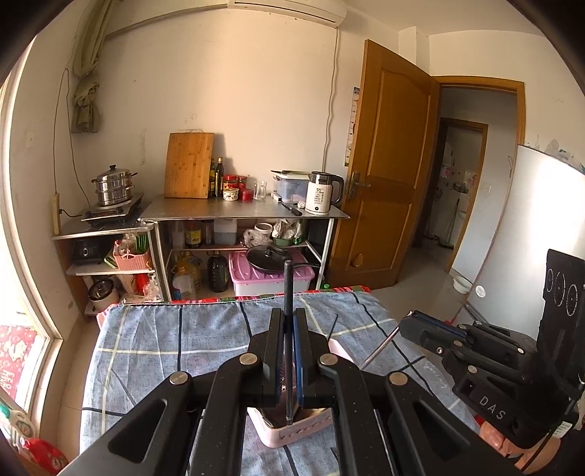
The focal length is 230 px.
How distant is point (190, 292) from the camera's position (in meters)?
1.44

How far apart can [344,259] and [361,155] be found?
0.76m

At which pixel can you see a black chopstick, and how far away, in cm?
(288, 286), 13.7 cm

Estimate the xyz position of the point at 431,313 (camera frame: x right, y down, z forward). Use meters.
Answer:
(1.289, 0.514, 1.701)

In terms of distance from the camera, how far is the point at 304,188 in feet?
4.54

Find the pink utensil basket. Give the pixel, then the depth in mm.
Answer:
(293, 434), 270 mm

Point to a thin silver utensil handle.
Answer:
(378, 348)

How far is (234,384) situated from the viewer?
6.5 centimetres

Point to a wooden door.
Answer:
(388, 176)

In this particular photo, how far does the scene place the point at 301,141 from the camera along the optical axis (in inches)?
57.55

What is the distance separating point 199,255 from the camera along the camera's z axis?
156.3cm

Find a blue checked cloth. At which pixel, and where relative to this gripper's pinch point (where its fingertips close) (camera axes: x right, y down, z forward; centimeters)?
(176, 341), offset (-25.2, 15.2, 29.7)

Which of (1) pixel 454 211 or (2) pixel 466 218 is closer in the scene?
(2) pixel 466 218

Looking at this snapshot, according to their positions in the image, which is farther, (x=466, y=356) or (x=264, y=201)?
(x=264, y=201)

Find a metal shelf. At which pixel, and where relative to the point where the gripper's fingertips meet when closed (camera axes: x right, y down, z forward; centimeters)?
[241, 212], offset (-26.0, -27.1, 105.7)

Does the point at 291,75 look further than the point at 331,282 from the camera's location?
No

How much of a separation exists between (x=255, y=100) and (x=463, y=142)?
298.8 centimetres

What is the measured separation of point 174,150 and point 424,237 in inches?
132.84

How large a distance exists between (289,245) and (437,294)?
5.476 feet

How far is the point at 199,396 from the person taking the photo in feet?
0.21

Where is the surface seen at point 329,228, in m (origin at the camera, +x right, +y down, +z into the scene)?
(0.240, -0.172, 1.352)

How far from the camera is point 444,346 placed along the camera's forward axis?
0.388ft

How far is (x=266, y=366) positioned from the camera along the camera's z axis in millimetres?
77
